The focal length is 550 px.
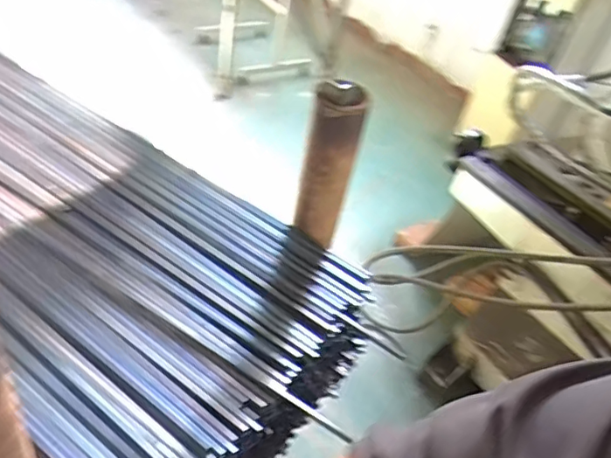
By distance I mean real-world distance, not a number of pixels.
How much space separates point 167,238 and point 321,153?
290 millimetres

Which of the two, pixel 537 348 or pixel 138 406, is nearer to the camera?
pixel 138 406

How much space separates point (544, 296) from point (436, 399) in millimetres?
435

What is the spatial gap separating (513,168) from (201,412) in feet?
4.36

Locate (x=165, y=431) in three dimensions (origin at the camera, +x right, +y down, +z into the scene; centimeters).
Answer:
(-16.9, 24.4, 66.0)

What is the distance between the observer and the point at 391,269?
202.3 centimetres

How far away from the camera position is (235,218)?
950 millimetres

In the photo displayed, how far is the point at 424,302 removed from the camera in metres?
1.79

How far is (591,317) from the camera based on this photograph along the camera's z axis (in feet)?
4.54

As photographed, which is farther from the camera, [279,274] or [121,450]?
[279,274]

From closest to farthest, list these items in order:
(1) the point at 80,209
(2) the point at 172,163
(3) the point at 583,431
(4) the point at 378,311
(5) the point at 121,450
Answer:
1. (3) the point at 583,431
2. (5) the point at 121,450
3. (1) the point at 80,209
4. (2) the point at 172,163
5. (4) the point at 378,311

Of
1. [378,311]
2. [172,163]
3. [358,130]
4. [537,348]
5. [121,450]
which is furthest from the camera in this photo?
[378,311]

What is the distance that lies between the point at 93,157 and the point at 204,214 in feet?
0.87

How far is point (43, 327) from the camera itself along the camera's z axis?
735mm

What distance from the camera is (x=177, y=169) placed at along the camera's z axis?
1043mm

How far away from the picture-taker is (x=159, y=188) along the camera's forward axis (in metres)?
1.00

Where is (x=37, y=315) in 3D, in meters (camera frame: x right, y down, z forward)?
(-0.368, 0.118, 0.751)

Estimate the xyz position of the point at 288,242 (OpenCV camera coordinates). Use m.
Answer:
(-0.028, 0.023, 0.925)

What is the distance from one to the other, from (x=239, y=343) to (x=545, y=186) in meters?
1.20

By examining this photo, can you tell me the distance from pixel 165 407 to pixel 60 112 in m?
0.73

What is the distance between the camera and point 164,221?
0.94 m

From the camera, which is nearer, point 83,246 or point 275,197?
point 83,246

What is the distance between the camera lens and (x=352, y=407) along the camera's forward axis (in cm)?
163.3
